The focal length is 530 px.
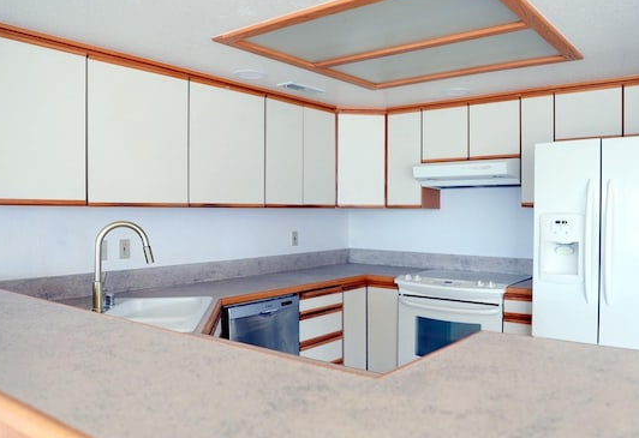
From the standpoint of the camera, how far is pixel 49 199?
7.77 ft

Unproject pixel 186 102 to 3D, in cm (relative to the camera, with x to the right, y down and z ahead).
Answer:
(-72, -64, 293)

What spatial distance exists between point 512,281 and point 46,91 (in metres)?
2.79

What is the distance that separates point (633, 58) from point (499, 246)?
62.1 inches

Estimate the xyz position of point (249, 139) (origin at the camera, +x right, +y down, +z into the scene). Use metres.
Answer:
(-0.43, -0.49, 3.31)

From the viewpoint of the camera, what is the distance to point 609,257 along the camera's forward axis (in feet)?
8.70

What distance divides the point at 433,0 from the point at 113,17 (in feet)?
4.08

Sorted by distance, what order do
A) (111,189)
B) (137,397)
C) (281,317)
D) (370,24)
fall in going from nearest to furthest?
(137,397) → (370,24) → (111,189) → (281,317)

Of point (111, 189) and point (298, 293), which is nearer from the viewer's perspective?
point (111, 189)

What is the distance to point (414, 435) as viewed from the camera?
0.61 metres

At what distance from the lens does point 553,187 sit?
9.42 feet

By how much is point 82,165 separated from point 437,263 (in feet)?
8.68

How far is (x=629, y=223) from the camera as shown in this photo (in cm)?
262

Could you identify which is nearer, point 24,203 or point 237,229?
point 24,203

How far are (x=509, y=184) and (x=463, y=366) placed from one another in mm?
2875

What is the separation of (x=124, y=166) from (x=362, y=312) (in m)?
1.93

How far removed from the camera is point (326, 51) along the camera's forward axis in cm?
254

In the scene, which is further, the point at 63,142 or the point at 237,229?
the point at 237,229

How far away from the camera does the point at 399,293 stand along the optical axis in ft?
11.8

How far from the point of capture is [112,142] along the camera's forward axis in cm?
259

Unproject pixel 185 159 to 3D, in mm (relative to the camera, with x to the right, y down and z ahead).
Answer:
(-731, -327, 2926)

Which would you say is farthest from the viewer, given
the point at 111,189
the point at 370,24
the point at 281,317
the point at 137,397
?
the point at 281,317

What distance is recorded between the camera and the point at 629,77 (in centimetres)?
297
